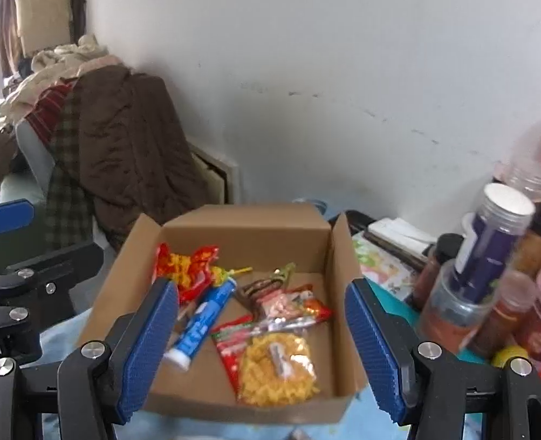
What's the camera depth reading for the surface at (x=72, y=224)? 29.1 inches
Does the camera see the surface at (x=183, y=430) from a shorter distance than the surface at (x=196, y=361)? Yes
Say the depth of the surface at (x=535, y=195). 11.0 inches
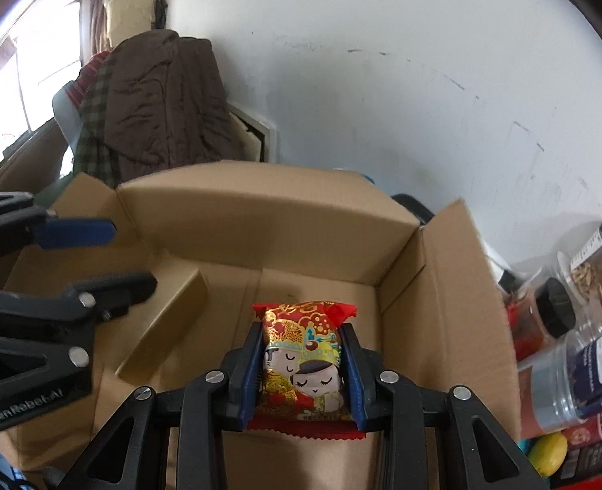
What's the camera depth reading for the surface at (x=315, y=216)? 6.4 inches
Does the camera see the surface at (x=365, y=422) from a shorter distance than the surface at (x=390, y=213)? Yes
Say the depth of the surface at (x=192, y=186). 6.2 inches
